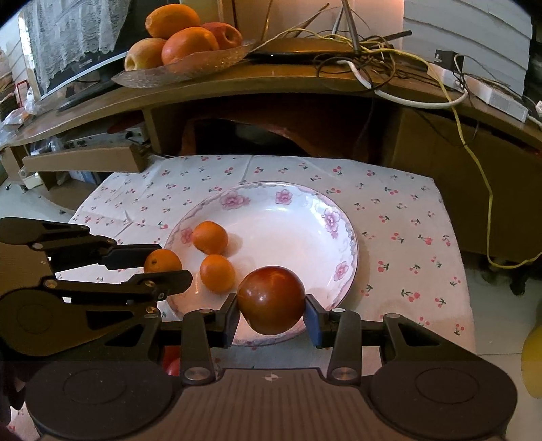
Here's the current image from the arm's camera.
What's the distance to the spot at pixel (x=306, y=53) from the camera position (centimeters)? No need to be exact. 33
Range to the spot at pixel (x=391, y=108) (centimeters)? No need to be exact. 33
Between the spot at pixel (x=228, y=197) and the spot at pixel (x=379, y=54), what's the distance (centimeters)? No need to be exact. 36
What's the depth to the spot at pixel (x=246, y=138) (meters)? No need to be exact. 0.45
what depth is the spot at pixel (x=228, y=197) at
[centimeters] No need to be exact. 28
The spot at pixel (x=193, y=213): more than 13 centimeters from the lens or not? yes
